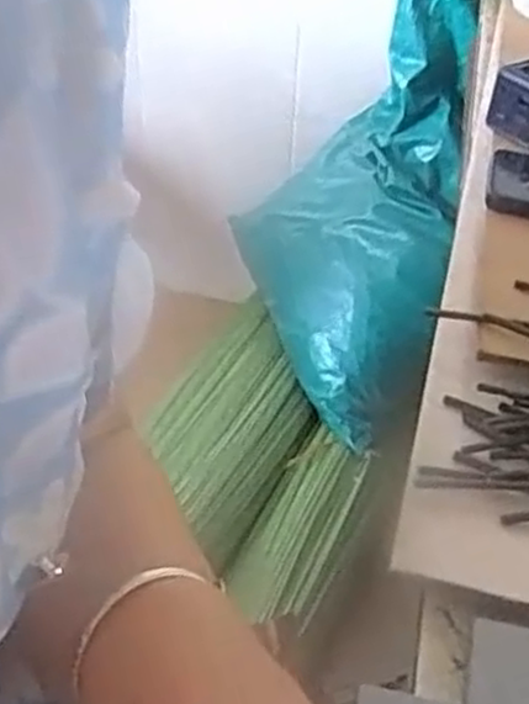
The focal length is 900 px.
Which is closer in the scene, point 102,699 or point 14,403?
point 14,403

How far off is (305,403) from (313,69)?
52.6 cm

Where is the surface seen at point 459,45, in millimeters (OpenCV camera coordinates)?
(233, -367, 1062)

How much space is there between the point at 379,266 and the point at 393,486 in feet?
0.94

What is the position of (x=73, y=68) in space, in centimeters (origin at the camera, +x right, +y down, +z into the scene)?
(-5.4, -8.0, 25.8)

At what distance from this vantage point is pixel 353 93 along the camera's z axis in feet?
4.78

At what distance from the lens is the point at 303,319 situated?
1230 mm

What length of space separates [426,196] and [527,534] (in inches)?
31.99

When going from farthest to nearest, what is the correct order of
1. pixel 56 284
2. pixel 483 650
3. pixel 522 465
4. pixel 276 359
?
pixel 276 359 > pixel 522 465 > pixel 483 650 > pixel 56 284

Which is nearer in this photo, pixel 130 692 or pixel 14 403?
pixel 14 403

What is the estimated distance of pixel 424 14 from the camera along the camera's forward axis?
3.575 ft

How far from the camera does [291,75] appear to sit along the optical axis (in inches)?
54.77

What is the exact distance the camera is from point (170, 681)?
0.28 m

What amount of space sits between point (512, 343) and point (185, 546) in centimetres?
20.8

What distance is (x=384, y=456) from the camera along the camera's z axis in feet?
3.79

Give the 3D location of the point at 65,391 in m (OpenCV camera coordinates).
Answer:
(-0.059, 0.012, 0.274)

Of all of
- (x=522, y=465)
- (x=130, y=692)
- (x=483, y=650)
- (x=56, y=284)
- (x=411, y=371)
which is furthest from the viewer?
(x=411, y=371)

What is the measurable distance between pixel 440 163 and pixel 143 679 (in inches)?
37.73

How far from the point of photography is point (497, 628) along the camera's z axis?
14.63 inches

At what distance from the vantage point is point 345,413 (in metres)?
1.20

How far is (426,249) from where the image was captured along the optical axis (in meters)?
1.15

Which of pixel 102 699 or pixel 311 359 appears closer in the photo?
pixel 102 699

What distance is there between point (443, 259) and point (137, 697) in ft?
3.04
